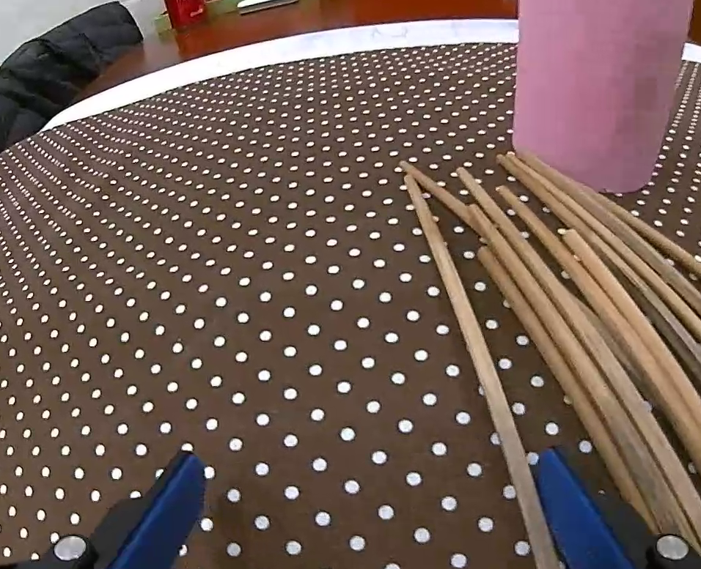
Measure how much further back the dark jacket at (42,84) is relative to the spot at (333,139). Answer: 25 centimetres
Measure how much further back the wooden desk at (335,0) is relative to the spot at (103,327). Answer: 40 centimetres
Measure how much further back the tall pink cup at (599,69) is relative to the spot at (494,531). Answer: 5 centimetres
Measure how much further back the spot at (476,197) is relative to the spot at (283,488). Answer: 7 centimetres
distance camera the spot at (550,86) Answer: 18 centimetres
Is the spot at (432,179) less than 10 centimetres from the camera? Yes or no? Answer: No
